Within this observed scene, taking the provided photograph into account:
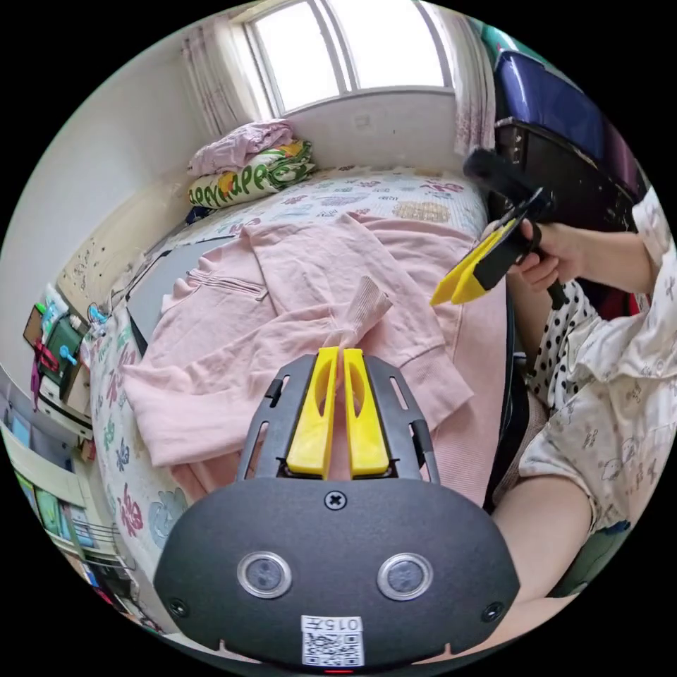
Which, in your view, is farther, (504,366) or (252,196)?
(252,196)

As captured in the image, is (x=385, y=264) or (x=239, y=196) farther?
(x=239, y=196)

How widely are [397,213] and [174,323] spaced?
842mm

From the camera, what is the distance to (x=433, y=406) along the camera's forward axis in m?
0.227

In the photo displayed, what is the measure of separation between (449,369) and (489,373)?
72 mm

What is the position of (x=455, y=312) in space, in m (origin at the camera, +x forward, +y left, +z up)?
(0.293, -0.191, 0.056)

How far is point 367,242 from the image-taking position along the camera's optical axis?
438mm

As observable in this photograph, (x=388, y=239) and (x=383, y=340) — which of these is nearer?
(x=383, y=340)

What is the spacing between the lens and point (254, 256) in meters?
0.546

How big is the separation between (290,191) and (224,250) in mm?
947

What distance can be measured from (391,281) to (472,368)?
0.665ft

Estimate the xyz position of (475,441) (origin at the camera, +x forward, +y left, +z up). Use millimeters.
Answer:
(206, -177, -125)

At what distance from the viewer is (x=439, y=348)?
265 millimetres

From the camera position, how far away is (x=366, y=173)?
44.70 inches

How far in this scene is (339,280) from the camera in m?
0.376

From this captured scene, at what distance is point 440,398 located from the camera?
9.00 inches

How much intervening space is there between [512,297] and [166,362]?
2.741ft

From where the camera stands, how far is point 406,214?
594 millimetres

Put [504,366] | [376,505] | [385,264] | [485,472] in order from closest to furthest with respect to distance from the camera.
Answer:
[376,505], [485,472], [504,366], [385,264]

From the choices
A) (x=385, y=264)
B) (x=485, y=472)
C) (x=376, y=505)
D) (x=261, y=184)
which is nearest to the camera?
(x=376, y=505)

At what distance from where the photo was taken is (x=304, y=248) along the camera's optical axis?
491 millimetres

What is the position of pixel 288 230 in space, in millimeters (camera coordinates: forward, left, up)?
(571, 168, 374)

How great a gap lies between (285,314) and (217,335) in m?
0.198
